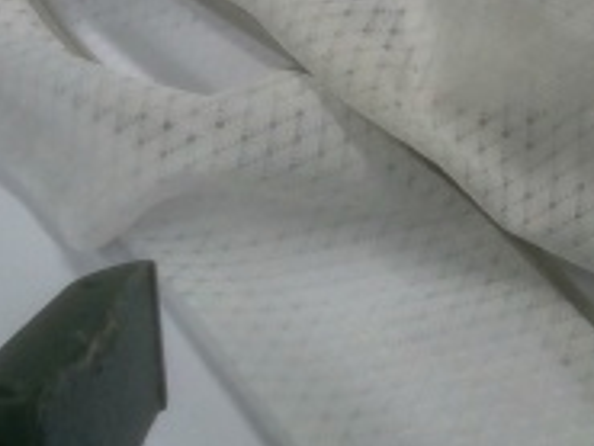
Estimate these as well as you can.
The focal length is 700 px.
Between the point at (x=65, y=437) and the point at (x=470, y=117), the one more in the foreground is the point at (x=65, y=437).
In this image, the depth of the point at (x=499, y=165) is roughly 175 mm.
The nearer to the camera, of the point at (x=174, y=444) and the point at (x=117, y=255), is the point at (x=174, y=444).
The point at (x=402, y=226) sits 193 mm from the camera.
